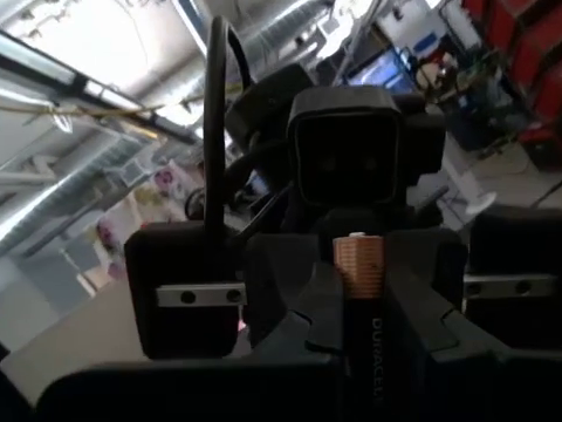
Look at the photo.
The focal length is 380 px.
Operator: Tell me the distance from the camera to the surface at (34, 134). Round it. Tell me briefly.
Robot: Roughly 13 ft from the viewpoint.
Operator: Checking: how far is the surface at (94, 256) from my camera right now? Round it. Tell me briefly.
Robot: 8 ft, roughly.
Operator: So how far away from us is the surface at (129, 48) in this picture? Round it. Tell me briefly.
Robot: Close to 12 ft.
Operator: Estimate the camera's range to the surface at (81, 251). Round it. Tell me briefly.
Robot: I'd estimate 8 ft.
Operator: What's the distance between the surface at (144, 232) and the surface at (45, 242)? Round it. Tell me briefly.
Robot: Just about 17 ft.
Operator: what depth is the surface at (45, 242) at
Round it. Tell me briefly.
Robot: It's 15 ft away.
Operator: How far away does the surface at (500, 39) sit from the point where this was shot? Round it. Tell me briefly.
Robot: The camera is 10 ft from the surface at (500, 39).
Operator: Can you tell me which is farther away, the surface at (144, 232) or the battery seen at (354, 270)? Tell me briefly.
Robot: The farther one is the surface at (144, 232).
